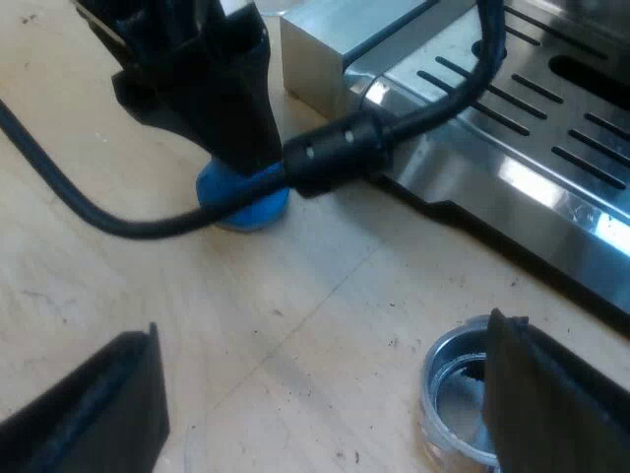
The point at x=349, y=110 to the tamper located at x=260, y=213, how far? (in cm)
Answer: 7.2cm.
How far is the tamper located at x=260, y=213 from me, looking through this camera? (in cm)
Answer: 31.6cm.
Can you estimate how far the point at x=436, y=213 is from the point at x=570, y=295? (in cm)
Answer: 8.0cm.
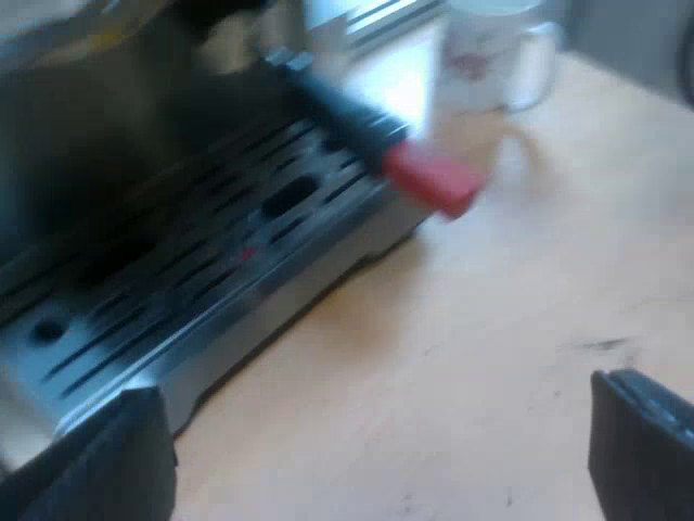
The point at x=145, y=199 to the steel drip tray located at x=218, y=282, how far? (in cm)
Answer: 8.8cm.
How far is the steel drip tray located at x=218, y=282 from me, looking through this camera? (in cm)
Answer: 39.2cm.
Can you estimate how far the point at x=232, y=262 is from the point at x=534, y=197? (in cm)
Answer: 26.8cm.
